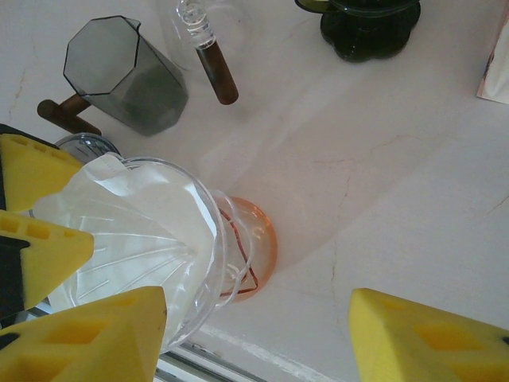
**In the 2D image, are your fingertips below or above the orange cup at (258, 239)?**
In the 2D image, the fingertips are below the orange cup at (258, 239).

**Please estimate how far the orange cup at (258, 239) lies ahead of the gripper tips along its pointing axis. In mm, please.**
191 millimetres more.

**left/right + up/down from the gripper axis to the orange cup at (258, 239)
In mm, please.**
Move 3 millimetres right and 113 millimetres down.

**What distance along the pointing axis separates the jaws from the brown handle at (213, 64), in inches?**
That'd be 9.2 inches.

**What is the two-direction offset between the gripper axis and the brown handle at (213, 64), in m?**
You'd move 0.039 metres left and 0.048 metres up.

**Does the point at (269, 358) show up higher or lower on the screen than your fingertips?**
The point at (269, 358) is lower in the camera image.

